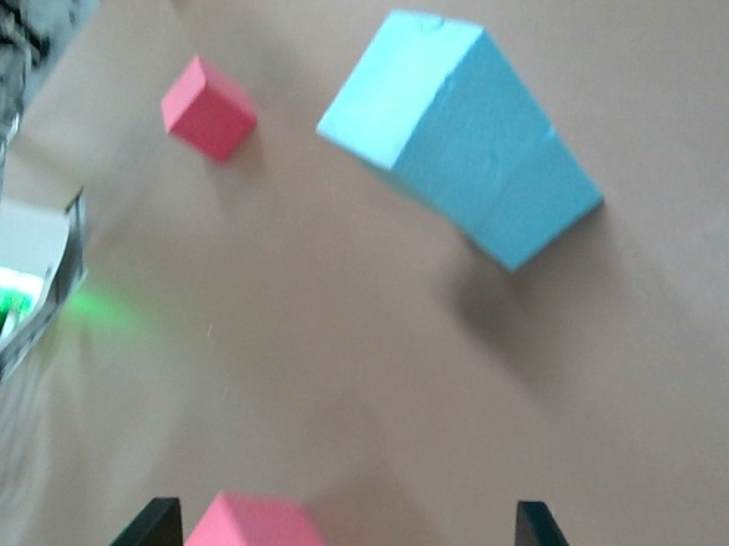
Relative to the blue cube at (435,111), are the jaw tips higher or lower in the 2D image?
The jaw tips are lower in the 2D image.
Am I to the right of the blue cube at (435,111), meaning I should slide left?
No.
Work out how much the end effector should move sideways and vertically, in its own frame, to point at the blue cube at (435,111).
It's 0.027 metres to the right and 0.125 metres up.
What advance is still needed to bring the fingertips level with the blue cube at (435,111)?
0.058 metres from the fingertips.
